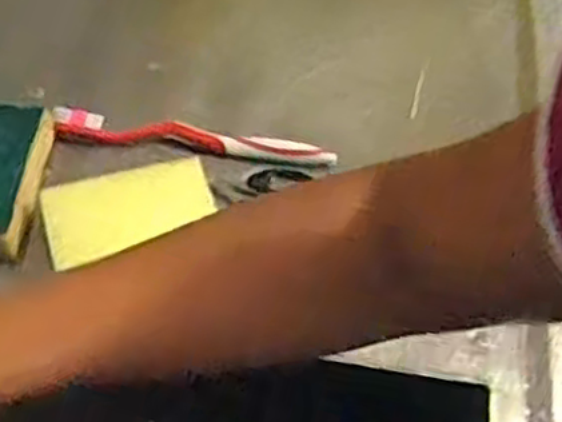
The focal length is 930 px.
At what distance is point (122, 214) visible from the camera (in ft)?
1.83

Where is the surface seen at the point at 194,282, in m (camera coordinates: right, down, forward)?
(-0.037, 0.030, 0.397)

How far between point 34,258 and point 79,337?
0.17 m

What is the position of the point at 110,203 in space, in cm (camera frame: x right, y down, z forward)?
(-10.3, -0.4, 55.8)

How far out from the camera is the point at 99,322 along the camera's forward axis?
397 millimetres

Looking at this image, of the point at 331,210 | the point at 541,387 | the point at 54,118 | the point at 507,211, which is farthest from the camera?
the point at 54,118

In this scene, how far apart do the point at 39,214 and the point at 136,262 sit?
166mm

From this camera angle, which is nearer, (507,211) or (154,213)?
(507,211)

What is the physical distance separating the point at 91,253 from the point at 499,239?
0.27 m

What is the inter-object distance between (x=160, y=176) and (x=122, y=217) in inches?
1.33

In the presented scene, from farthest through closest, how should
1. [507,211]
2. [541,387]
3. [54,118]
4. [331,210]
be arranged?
[54,118] > [541,387] > [331,210] > [507,211]

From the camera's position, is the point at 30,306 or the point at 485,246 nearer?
the point at 485,246

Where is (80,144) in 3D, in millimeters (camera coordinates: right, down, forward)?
(-130, -43, 599)

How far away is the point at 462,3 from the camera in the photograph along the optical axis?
0.77m

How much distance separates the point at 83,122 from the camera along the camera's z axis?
0.60 m

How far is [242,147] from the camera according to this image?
0.61 m

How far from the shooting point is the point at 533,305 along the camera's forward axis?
1.245 feet

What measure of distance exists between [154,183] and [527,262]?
0.866ft

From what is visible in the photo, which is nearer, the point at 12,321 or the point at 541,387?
the point at 12,321

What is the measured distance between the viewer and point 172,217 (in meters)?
0.57

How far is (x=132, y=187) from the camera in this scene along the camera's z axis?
0.56 m

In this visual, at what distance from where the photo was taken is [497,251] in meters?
0.37

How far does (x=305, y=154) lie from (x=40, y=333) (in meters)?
0.26
